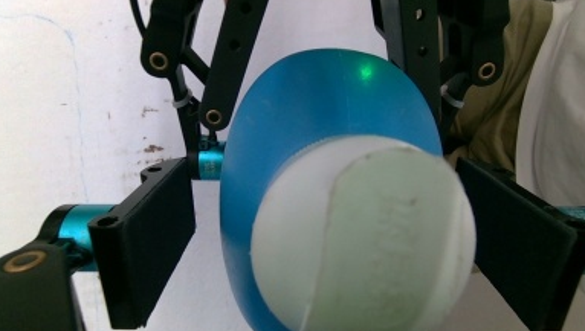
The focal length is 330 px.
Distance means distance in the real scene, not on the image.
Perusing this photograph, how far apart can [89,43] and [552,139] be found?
491 mm

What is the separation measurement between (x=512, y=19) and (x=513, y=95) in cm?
9.8

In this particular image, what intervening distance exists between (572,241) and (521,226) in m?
0.013

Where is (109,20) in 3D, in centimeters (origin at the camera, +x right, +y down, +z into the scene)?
(-15.8, -12.5, 28.5)

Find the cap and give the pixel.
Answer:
[365, 244]

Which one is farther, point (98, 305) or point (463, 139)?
point (463, 139)

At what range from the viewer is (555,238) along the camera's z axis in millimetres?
67

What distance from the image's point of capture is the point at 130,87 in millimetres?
289

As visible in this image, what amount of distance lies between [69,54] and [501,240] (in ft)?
1.109

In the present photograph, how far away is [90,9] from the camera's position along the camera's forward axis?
11.18 inches

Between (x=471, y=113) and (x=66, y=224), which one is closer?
(x=66, y=224)

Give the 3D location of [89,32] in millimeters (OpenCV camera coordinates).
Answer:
(-175, -115, 285)

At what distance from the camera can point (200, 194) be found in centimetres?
29.6

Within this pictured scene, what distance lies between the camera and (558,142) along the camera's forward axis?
1.221 feet

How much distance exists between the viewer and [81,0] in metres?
0.283

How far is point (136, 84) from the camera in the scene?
0.947 feet

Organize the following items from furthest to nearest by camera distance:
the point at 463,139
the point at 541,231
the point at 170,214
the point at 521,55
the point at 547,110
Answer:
the point at 463,139
the point at 521,55
the point at 547,110
the point at 170,214
the point at 541,231

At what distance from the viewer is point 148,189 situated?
8.3cm
